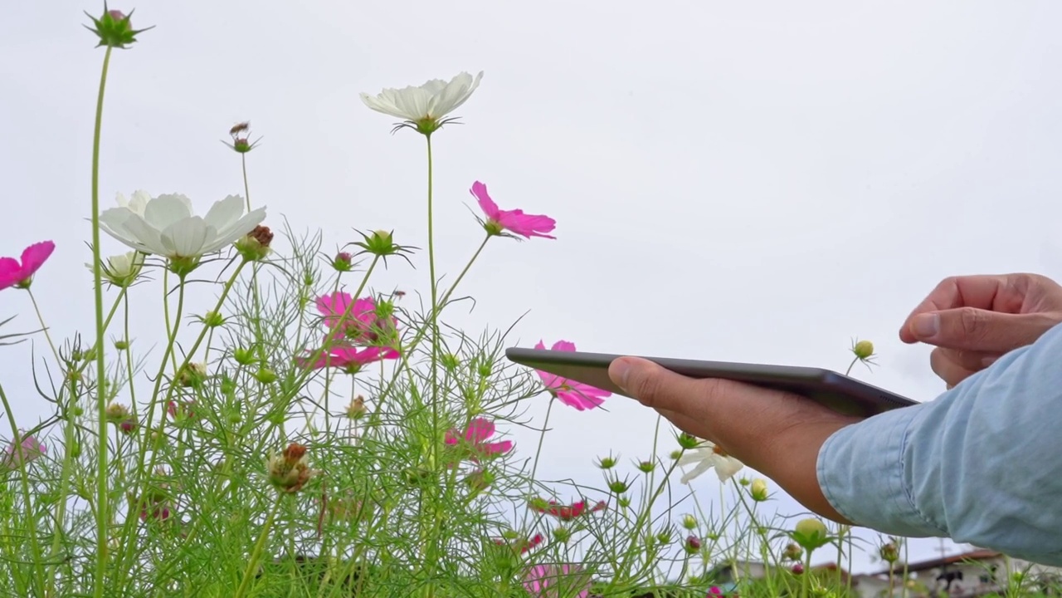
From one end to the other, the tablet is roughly 20.8 centimetres.
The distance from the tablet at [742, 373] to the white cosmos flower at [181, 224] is 29.3 centimetres.
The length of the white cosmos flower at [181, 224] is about 8.2 centimetres.
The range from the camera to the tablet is 83.4 centimetres.
